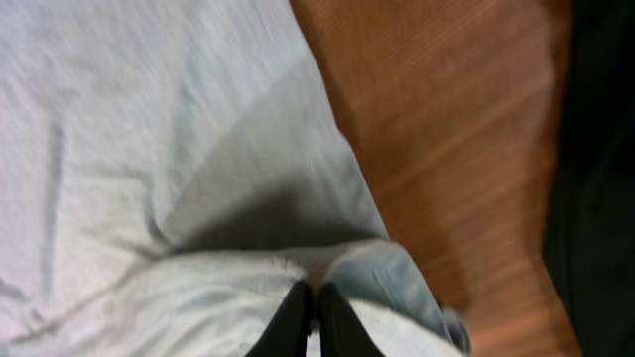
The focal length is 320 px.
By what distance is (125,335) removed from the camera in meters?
0.27

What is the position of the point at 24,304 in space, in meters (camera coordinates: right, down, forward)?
(-0.263, 0.116, 0.290)

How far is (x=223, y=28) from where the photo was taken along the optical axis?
0.508 feet

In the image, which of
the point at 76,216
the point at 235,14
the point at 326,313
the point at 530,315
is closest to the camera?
the point at 326,313

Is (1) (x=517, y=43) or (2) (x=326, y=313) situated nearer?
(2) (x=326, y=313)

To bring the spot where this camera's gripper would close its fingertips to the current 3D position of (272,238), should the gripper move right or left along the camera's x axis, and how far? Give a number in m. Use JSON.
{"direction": "left", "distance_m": 0.025}

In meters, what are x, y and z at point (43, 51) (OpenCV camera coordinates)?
(-0.157, -0.073, 0.184)

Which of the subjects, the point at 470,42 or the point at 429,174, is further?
the point at 429,174

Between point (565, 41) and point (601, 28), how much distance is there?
0.01m

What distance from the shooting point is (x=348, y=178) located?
0.549ft

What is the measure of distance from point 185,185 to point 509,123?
0.578ft

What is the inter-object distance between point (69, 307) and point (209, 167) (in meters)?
0.21

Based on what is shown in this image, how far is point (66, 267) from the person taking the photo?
0.833 feet

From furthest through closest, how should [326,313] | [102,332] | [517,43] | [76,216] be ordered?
[102,332] → [76,216] → [517,43] → [326,313]

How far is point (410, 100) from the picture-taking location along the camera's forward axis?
0.15 m

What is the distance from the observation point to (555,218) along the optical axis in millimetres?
144

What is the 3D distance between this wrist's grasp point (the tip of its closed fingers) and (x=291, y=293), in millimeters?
15

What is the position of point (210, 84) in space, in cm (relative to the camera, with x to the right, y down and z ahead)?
(-5.4, -4.8, 16.7)

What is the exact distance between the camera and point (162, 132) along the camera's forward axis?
0.18 meters

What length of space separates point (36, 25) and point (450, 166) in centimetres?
23.6

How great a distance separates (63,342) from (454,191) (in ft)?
1.19

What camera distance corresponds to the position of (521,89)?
5.30 inches

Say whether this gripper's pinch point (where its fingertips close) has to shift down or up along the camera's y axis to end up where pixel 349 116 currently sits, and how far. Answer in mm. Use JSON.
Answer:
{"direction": "up", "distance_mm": 64}

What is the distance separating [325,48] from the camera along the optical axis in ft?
0.48

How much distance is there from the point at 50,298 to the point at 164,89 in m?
0.23

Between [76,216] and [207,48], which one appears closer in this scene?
[207,48]

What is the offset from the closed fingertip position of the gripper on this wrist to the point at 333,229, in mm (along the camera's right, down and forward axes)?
(11, -6, 86)
